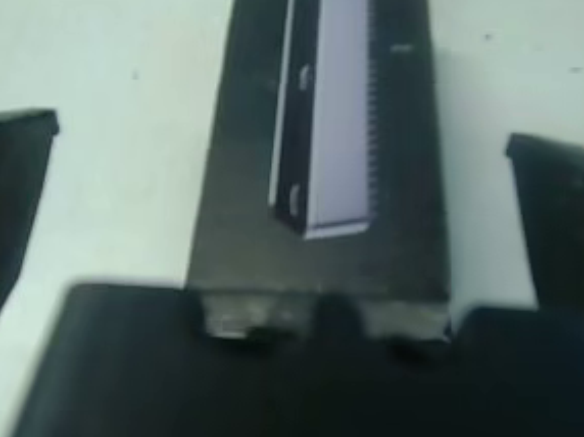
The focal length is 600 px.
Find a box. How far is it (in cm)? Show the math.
Position in the image: (323, 180)
Edges: (211, 135), (438, 135)
Size in pixels = 438 - 211 = 227 px
Real size ~ 5.3 cm
Depth = focal length * real size / size in pixels = 600 * 5.3 / 227 = 14.0 cm
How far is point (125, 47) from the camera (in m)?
0.219
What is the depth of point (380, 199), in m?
0.133
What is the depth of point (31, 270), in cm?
18.0
